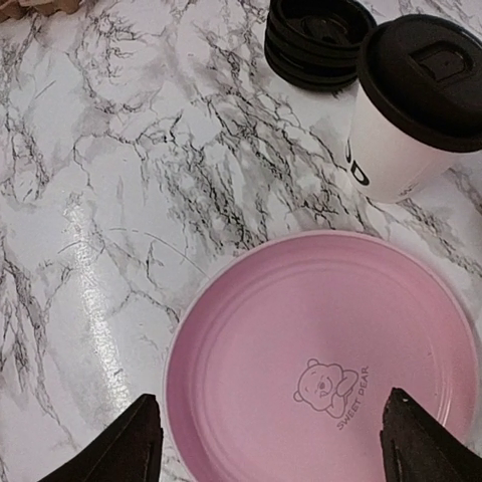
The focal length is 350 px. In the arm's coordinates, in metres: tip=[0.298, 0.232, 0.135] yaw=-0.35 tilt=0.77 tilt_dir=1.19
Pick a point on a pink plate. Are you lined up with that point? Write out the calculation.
Pink plate: pixel (293, 346)
Where the gripper would land if lowered straight down: (267, 379)
Gap right in the image ≈ 0.017 m
Gap up in the image ≈ 0.021 m
Image right, in the arm's axes = (cos(yaw), sin(yaw)) = (cos(-0.35), sin(-0.35)) = (0.939, -0.343)
Image up, in the arm's axes = (-sin(yaw), cos(yaw)) = (0.343, 0.939)
Move = gap right × image right + gap up × image up = 0.017 × (0.939, -0.343) + 0.021 × (0.343, 0.939) = (0.023, 0.014) m
Goal = tip + move = (0.298, 0.232) + (0.023, 0.014) = (0.321, 0.246) m
Length of the move = √(0.023² + 0.014²) = 0.027 m
Lined up (within 0.02 m)? 0.027 ≥ 0.02, so no
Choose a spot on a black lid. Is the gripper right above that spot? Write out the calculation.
Black lid: pixel (459, 74)
Where the gripper would land if lowered straight down: (267, 379)
Gap right in the image ≈ 0.095 m
Gap up in the image ≈ 0.139 m
Image right, in the arm's axes = (cos(yaw), sin(yaw)) = (cos(-0.35), sin(-0.35)) = (0.939, -0.343)
Image up, in the arm's axes = (-sin(yaw), cos(yaw)) = (0.343, 0.939)
Move = gap right × image right + gap up × image up = 0.095 × (0.939, -0.343) + 0.139 × (0.343, 0.939) = (0.137, 0.098) m
Goal = tip + move = (0.298, 0.232) + (0.137, 0.098) = (0.435, 0.330) m
Length of the move = √(0.137² + 0.098²) = 0.168 m
Lined up (within 0.02 m)? 0.168 ≥ 0.02, so no
